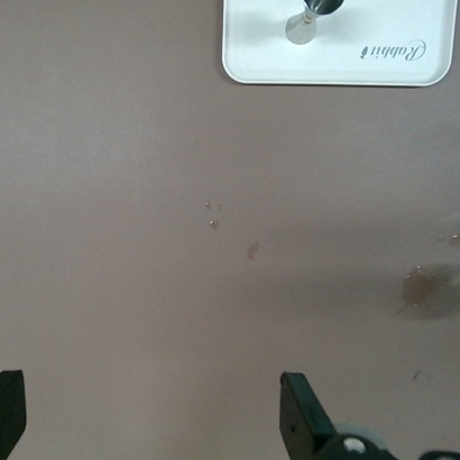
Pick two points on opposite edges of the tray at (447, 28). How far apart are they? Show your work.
Actual size ~ 31.2 cm
Edges: (222, 24), (454, 24)
Size in pixels = 454 - 222 = 232 px
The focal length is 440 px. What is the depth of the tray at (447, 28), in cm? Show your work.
Distance = focal length * actual size / size in pixels = 440 * 31.2 / 232 = 59.2 cm
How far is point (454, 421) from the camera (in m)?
0.660
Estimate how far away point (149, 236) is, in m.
0.638
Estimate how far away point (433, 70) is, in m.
0.589
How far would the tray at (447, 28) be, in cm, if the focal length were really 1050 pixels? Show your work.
Distance = focal length * actual size / size in pixels = 1050 * 31.2 / 232 = 141.2 cm
